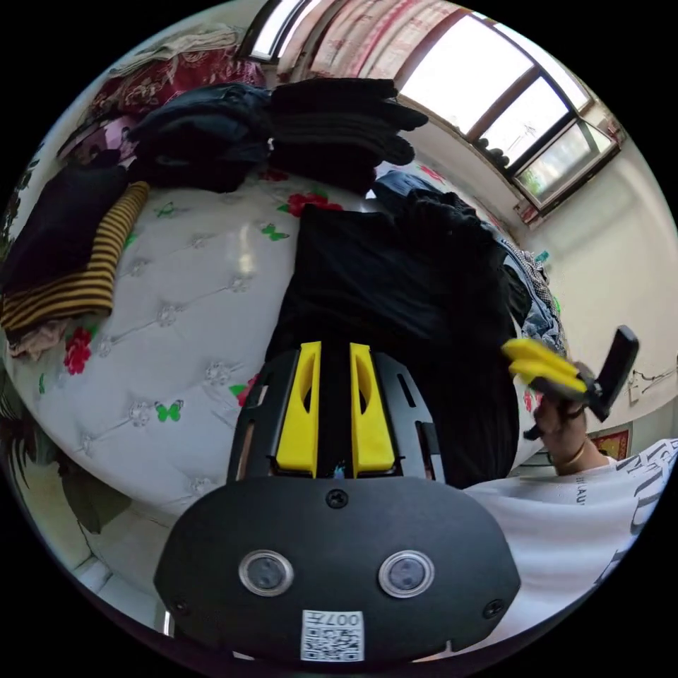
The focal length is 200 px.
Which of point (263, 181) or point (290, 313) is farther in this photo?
point (263, 181)

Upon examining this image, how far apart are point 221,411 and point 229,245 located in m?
0.248

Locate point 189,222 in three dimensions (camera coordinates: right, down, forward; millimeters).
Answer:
(-268, -216, 250)

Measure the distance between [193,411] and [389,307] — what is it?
29.5 centimetres

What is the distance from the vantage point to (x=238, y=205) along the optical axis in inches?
11.81

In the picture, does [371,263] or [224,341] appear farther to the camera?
[371,263]

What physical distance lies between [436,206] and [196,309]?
0.534 m

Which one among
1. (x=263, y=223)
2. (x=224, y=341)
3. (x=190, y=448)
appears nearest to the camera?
(x=190, y=448)

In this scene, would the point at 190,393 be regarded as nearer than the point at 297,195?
Yes

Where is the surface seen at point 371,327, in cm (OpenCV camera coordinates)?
(4.0, -2.2, 25.9)

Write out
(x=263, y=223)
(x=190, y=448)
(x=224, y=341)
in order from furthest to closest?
(x=263, y=223) > (x=224, y=341) > (x=190, y=448)

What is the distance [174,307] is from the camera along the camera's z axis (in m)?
0.206

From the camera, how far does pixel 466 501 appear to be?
42 mm

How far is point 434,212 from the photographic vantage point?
0.380m

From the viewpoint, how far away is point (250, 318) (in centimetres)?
24.1

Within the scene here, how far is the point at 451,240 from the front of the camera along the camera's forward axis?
373 mm

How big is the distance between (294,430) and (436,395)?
0.902ft

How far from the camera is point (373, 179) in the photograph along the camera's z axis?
1.300ft

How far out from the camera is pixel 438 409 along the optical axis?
0.280 m

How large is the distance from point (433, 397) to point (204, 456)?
0.317 m

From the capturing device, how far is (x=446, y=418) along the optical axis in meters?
0.283

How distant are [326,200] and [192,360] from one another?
1.399 feet

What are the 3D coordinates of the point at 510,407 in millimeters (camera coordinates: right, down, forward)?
(403, 149, 354)
